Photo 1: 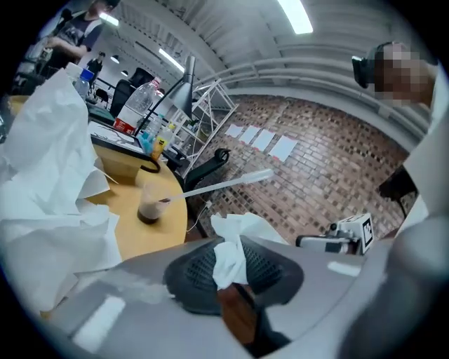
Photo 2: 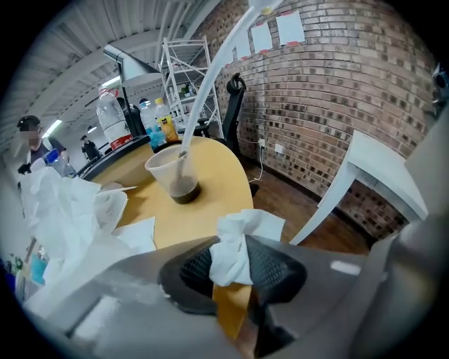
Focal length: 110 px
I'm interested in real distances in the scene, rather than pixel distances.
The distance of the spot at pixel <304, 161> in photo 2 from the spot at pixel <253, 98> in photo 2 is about 2.9 ft.
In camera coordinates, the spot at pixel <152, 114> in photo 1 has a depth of 10.6 ft.
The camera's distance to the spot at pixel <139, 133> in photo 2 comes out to 1.2 ft.
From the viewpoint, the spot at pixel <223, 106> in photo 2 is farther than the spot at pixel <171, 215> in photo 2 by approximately 4.2 ft.
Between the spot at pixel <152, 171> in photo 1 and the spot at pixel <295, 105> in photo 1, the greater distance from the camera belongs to the spot at pixel <295, 105> in photo 1.
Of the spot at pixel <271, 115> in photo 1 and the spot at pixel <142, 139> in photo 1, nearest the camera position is the spot at pixel <142, 139> in photo 1.
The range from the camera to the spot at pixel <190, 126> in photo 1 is 5.8 ft.
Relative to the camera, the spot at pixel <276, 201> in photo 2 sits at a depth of 3.3 ft.
